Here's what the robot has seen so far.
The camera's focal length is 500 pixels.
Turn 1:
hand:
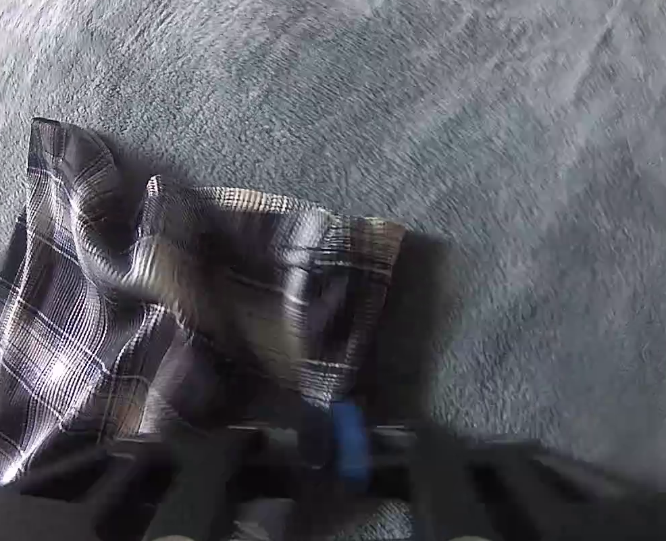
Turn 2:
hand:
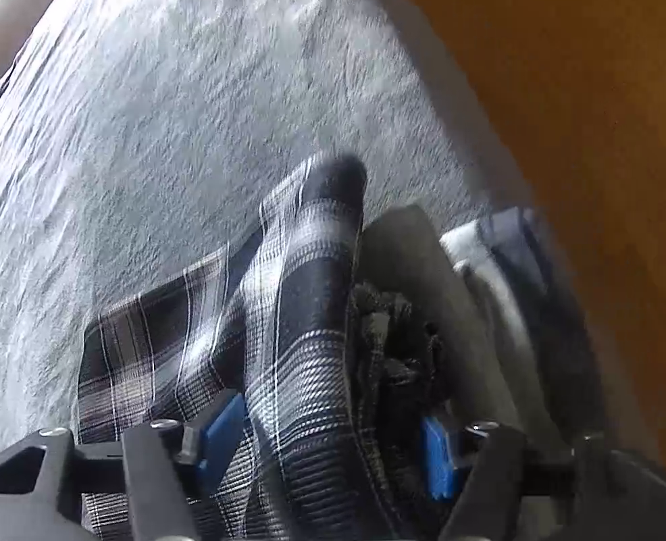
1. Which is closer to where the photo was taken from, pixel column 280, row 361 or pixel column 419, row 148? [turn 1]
pixel column 280, row 361
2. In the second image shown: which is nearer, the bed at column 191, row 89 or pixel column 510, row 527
pixel column 510, row 527
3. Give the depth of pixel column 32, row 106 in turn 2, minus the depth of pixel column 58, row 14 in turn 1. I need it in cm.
68.9 cm
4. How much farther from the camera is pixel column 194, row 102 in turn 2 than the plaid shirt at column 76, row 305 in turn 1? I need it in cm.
34.0 cm
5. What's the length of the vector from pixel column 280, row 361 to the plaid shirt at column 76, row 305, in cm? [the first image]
around 8.0 cm
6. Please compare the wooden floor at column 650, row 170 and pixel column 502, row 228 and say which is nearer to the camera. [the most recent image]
pixel column 502, row 228
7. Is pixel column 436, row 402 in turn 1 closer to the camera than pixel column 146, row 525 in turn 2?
no
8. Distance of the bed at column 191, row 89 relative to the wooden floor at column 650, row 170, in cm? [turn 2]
around 69.5 cm
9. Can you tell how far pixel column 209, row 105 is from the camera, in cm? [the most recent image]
around 48.3 cm
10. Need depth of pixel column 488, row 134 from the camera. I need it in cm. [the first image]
around 15.7 cm
